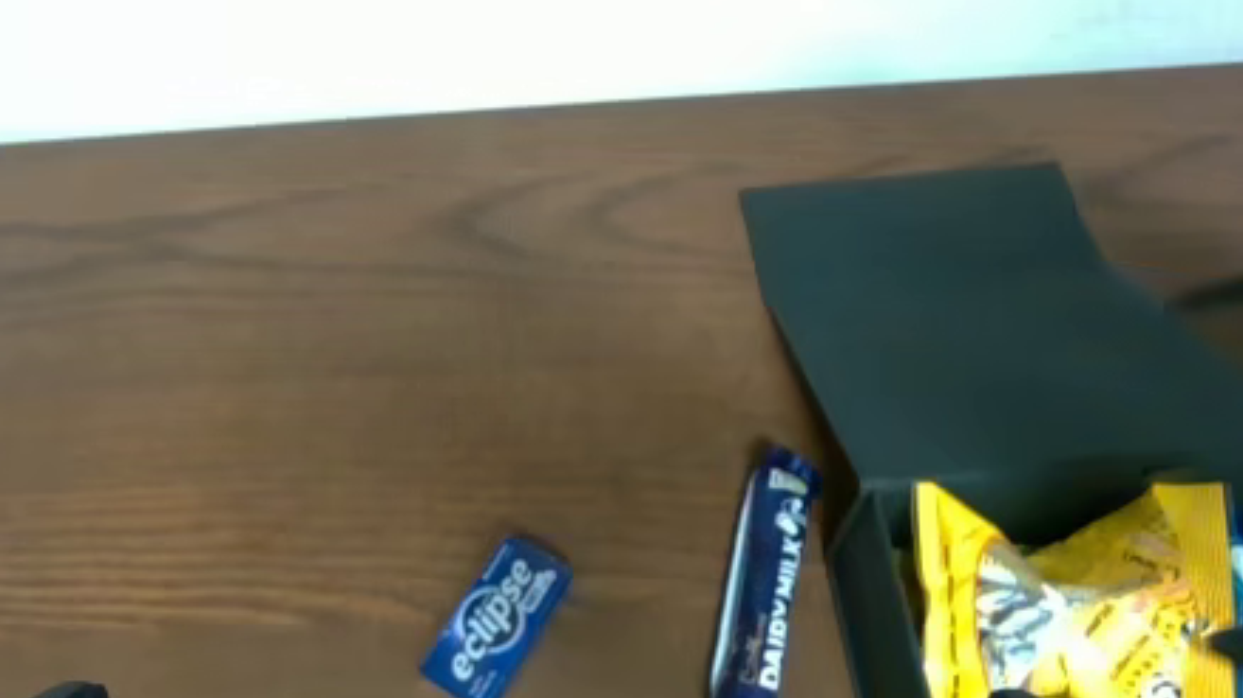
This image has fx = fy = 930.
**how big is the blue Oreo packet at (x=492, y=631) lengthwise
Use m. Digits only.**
0.078

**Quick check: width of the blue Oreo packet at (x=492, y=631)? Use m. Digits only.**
0.038

